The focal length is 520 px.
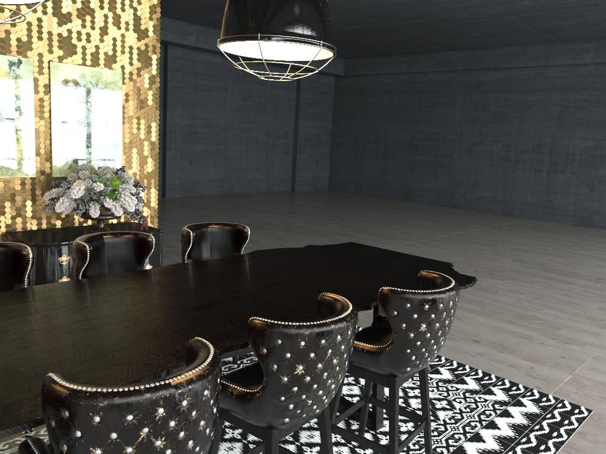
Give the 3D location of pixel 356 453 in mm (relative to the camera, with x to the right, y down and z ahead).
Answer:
(301, 1302, 2949)

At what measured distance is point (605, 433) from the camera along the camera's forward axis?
10.9ft

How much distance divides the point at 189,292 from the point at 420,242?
730cm

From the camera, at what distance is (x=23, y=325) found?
2.13 meters

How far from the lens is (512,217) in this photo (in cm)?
1369

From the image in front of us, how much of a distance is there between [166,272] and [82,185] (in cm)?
215

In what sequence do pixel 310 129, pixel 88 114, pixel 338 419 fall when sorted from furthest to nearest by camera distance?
1. pixel 310 129
2. pixel 88 114
3. pixel 338 419

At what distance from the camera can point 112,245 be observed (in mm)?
3203

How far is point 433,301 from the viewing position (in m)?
2.32

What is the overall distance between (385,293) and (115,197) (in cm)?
325

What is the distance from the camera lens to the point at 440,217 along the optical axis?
1291 centimetres

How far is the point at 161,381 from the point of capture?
135 cm

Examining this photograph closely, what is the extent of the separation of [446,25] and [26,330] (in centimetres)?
1133

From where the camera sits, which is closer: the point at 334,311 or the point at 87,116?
the point at 334,311

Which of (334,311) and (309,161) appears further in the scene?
(309,161)

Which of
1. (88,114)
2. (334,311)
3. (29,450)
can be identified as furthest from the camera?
(88,114)

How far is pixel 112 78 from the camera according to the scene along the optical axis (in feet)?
17.5

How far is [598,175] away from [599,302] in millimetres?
7307

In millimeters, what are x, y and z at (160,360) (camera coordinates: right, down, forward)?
(-509, 498, 1875)

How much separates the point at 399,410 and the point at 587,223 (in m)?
11.7

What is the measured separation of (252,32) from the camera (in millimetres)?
2454

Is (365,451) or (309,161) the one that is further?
(309,161)

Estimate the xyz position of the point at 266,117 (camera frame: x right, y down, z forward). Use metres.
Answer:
(-1.10, -3.15, 15.90)
